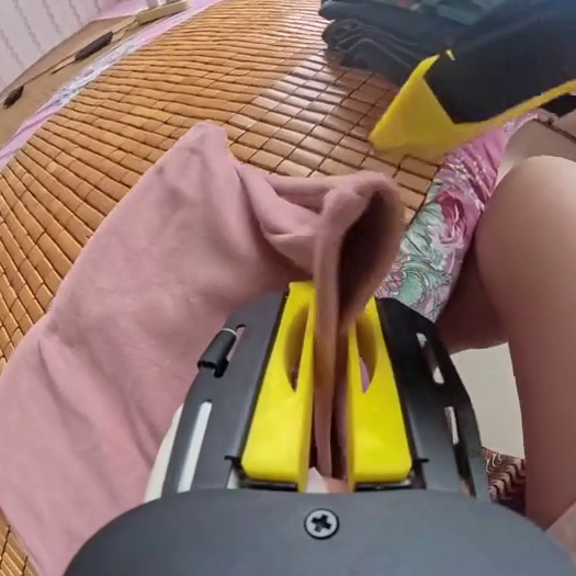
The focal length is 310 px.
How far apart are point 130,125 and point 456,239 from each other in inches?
20.33

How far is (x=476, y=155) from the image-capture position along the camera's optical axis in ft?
1.028

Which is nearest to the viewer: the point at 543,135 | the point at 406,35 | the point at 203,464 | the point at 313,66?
the point at 203,464

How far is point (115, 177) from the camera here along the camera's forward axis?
1.261 feet

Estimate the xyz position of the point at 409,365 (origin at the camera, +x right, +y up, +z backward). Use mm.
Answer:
(34, -22, -81)

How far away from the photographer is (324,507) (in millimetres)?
48

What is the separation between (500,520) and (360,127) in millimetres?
389

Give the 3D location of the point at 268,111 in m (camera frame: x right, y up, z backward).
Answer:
(-0.033, 0.239, -0.383)

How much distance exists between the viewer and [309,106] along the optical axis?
0.373 meters

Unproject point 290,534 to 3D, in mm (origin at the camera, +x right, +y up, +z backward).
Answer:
(-1, -43, -45)

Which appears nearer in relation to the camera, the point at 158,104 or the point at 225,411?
the point at 225,411

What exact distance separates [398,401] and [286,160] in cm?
31.5

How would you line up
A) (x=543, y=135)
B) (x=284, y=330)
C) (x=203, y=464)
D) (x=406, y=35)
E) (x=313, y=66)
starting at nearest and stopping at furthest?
1. (x=203, y=464)
2. (x=284, y=330)
3. (x=406, y=35)
4. (x=313, y=66)
5. (x=543, y=135)

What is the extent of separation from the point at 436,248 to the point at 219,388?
266mm

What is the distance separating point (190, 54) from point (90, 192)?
382 millimetres

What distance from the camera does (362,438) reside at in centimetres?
6.6

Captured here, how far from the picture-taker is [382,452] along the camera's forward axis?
6.2 centimetres

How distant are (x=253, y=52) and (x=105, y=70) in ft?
1.444

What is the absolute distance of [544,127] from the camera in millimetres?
977

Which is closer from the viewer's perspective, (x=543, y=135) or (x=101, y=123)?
(x=101, y=123)

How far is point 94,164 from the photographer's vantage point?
1.358 feet

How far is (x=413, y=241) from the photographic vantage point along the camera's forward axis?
27.3cm
